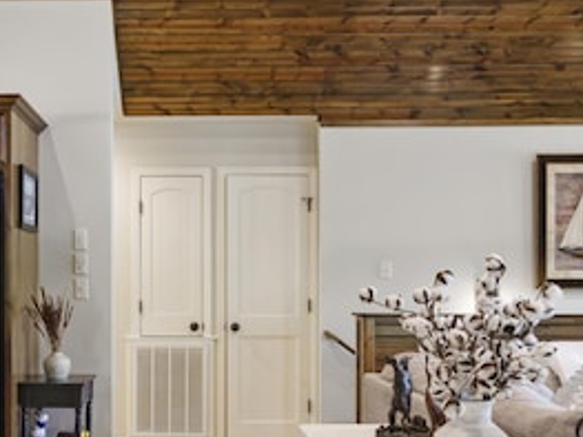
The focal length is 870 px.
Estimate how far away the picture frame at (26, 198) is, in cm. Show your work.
Opposite edges: (28, 167), (28, 230)
True span ≈ 35.0 cm
Span in pixels = 230 - 167 = 63 px
Depth = focal length * true span / span in pixels = 870 * 35.0 / 63 = 483.3 cm
